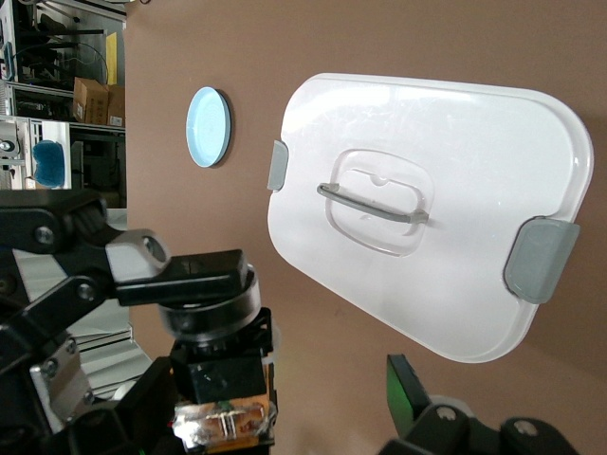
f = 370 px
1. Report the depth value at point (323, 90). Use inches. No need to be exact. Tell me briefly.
In camera coordinates, point (323, 90) has a depth of 16 inches.
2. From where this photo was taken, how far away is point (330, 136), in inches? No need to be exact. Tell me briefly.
The camera sees point (330, 136) at a depth of 16 inches.
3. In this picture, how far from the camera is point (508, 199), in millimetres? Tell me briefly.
In this image, the depth of point (508, 199) is roughly 285 millimetres.
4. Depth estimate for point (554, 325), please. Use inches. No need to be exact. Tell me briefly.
In camera coordinates, point (554, 325) has a depth of 16 inches.
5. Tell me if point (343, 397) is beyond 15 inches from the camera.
yes
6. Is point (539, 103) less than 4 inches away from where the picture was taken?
no
